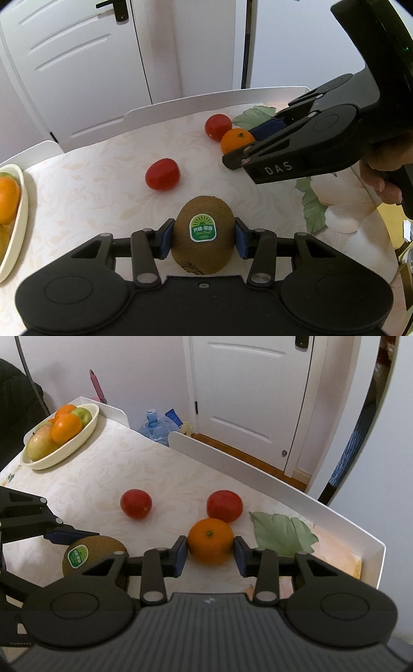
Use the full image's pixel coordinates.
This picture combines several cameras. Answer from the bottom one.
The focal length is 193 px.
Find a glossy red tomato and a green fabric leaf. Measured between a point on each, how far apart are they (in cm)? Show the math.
Glossy red tomato: at (224, 505), depth ≈ 17.0 cm
Green fabric leaf: at (282, 532), depth ≈ 16.5 cm
Gap in the image plane ≈ 5.9 cm
Depth gap = 17.0 - 16.5 = 0.5 cm
Distance = √(gap in the image plane² + depth gap²) = √(5.9² + 0.5²) = 5.9 cm
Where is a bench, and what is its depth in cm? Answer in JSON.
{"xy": [108, 480], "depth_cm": 22.7}
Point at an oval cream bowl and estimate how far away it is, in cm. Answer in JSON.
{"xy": [85, 435], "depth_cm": 27.2}
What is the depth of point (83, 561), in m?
0.120
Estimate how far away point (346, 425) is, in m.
0.150
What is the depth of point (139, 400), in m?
1.026
